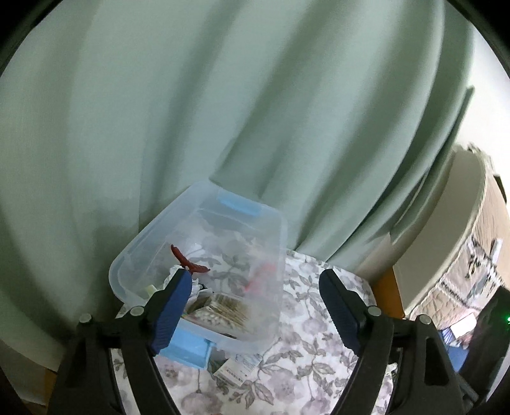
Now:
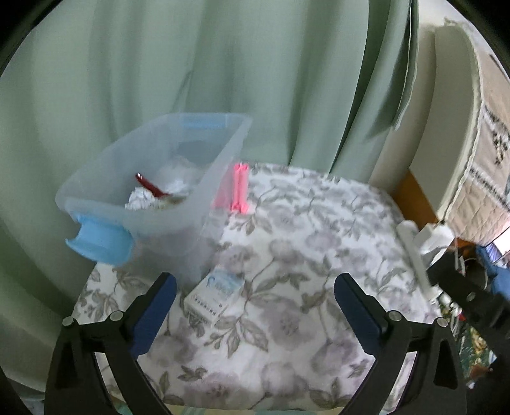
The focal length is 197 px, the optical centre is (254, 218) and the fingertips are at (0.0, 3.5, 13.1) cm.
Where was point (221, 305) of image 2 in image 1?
[246, 375]
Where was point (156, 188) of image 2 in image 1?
[185, 259]
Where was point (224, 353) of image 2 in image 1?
[243, 406]
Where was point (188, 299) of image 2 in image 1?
[221, 370]
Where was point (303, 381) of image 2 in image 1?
out of view
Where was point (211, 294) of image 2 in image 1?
[239, 367]
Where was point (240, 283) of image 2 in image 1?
[259, 360]
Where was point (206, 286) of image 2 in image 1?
[234, 361]
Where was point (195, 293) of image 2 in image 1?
[226, 366]
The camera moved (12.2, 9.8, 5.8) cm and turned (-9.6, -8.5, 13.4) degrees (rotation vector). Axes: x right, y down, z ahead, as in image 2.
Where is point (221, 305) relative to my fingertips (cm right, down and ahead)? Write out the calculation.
Same point in image 1: (246, 375)
Lens distortion: too large to triangulate
Depth by eye ≈ 22.8 cm
Right of the camera ≈ -4.2 cm
Down from the camera ≈ 10.9 cm
Offset = (right, down, depth) - fingertips = (-4.2, 10.9, 22.8) - (0.0, 3.5, 13.1) = (-4.2, 7.4, 9.7) cm
Would the fingertips close on that exact spot? no
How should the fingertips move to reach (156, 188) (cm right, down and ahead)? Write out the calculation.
Same point in image 1: (185, 259)
Lens distortion: too large to triangulate
Depth by eye ≈ 31.0 cm
Right of the camera ≈ -17.3 cm
Down from the camera ≈ -5.4 cm
Offset = (right, down, depth) - fingertips = (-17.3, -5.4, 31.0) - (0.0, 3.5, 13.1) = (-17.3, -8.9, 17.9) cm
Would the fingertips close on that exact spot? no
